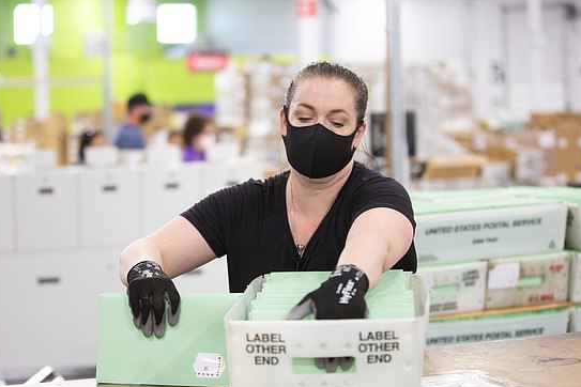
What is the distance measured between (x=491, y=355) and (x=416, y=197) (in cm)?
163

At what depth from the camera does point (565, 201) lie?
3.55 metres

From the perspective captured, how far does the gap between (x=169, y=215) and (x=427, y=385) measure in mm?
4791

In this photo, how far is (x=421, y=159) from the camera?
35.5ft

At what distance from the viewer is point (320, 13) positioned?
2338 cm

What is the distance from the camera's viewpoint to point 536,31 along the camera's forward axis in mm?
17997

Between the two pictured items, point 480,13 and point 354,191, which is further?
point 480,13

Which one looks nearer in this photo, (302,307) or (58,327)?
(302,307)

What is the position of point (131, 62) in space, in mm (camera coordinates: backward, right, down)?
(-23831, -4192, -3446)

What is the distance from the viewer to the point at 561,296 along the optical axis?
11.6 feet

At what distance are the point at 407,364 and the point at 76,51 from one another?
22.9 metres

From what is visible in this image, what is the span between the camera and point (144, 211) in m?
6.57

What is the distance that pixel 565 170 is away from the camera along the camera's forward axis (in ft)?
42.6

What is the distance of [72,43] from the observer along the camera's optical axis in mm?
23450

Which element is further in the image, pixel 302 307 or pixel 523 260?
pixel 523 260

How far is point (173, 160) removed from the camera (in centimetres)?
713

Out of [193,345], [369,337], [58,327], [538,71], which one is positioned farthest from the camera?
[538,71]

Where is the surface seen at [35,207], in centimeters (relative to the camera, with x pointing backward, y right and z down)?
(-630, -177, 10)

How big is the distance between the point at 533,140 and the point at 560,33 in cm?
1074

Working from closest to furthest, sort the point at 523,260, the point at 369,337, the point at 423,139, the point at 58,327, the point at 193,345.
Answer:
the point at 369,337 < the point at 193,345 < the point at 523,260 < the point at 58,327 < the point at 423,139

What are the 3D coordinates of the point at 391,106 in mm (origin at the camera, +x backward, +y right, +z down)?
(-4787, 532, -461)

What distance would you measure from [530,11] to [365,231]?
17.1 meters

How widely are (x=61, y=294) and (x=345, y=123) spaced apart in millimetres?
4436
